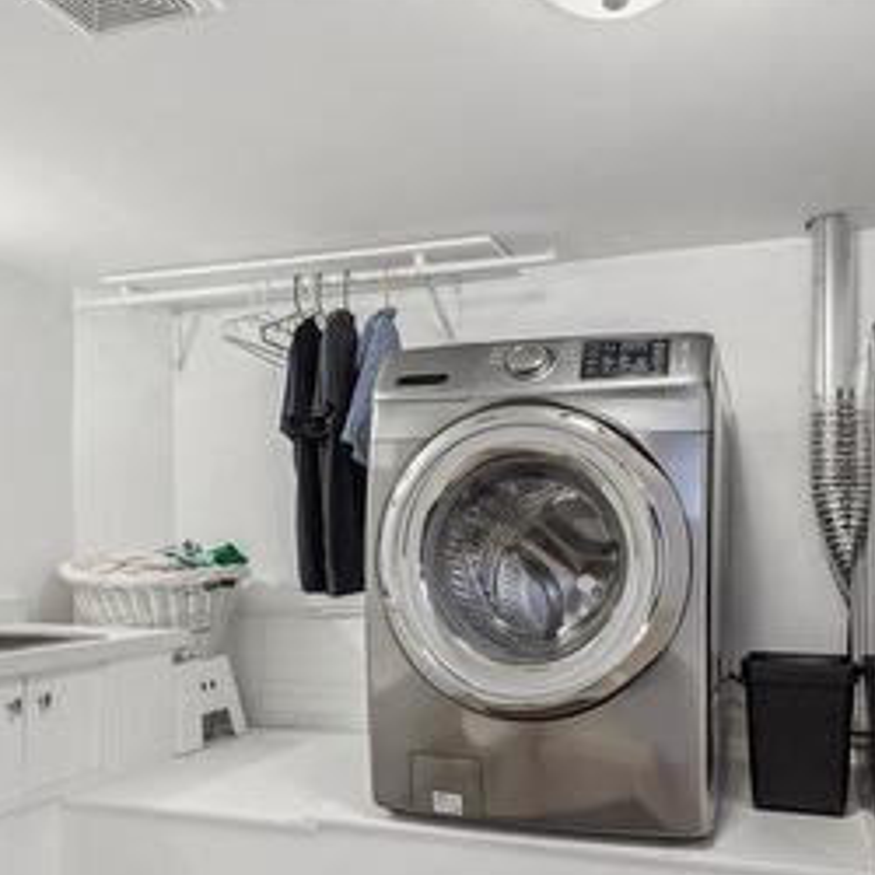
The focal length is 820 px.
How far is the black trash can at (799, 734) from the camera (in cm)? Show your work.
Opposite edges: (799, 652), (799, 814)
Actual size ≈ 36.8 cm
Apparent size = 814 − 652 = 162 px
Distance from the camera = focal length × actual size / apparent size = 820 × 36.8 / 162 = 186.3 cm
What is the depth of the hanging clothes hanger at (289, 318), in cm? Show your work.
Opposite edges: (306, 277), (266, 344)
Actual size ≈ 26.5 cm
Apparent size = √((306 − 266)² + (344 − 277)²) = 78 px
Distance from the camera = focal length × actual size / apparent size = 820 × 26.5 / 78 = 278.6 cm
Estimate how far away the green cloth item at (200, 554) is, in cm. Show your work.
Opposite edges: (163, 553), (248, 557)
Actual size ≈ 28.6 cm
Apparent size = √((248 − 163)² + (557 − 553)²) = 85 px
Distance from the camera = focal length × actual size / apparent size = 820 × 28.6 / 85 = 275.9 cm
